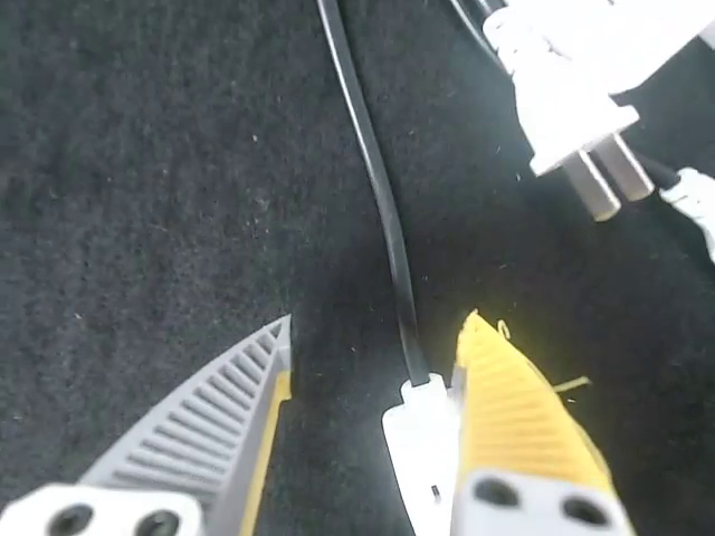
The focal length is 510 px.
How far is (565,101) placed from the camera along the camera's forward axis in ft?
0.353

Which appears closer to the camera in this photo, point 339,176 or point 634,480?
point 339,176

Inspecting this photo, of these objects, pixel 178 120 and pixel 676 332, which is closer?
pixel 178 120

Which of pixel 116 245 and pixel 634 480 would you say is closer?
pixel 116 245

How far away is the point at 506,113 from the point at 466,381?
0.066 meters

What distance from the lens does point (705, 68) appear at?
4.94 inches

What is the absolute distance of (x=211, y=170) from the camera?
12.3 centimetres

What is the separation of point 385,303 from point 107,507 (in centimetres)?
8.2

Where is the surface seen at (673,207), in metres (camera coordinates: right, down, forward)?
(0.086, -0.014, 0.134)

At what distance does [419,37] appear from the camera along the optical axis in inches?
4.69

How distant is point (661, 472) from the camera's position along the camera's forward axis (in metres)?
0.152

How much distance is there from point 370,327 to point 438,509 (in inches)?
1.83

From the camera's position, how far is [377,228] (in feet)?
0.425

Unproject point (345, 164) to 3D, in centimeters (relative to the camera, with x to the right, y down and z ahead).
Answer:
(0.0, -2.3, 12.5)

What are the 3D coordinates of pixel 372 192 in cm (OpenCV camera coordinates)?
(0.7, -1.7, 12.7)

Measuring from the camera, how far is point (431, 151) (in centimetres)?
12.6

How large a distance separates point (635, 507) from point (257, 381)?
128 mm

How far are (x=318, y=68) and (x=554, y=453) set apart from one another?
3.68 inches

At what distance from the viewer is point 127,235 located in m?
0.126

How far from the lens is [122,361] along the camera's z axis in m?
0.133

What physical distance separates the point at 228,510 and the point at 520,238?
0.311 feet
